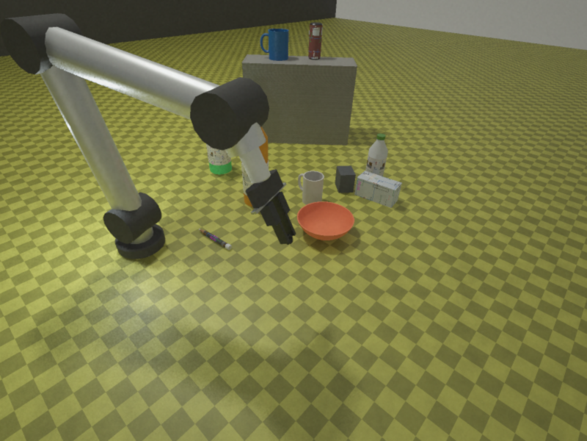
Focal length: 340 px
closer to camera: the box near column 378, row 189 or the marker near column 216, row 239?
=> the marker
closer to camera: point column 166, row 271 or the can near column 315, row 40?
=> point column 166, row 271
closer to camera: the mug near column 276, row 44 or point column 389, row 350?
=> point column 389, row 350
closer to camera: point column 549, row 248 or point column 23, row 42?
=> point column 23, row 42
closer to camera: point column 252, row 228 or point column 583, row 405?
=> point column 583, row 405
